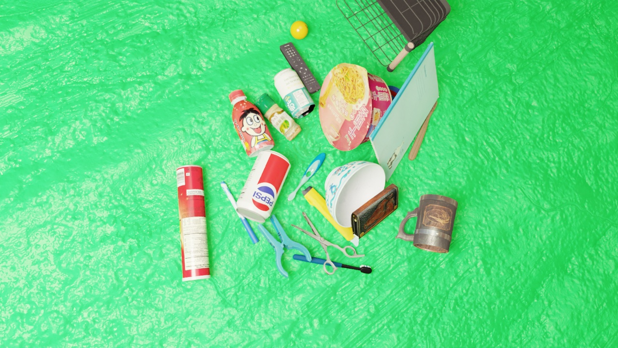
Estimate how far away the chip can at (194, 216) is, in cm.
84.4
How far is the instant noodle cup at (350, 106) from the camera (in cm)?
92.9
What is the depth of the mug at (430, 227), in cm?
95.2
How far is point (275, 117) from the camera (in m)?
0.92
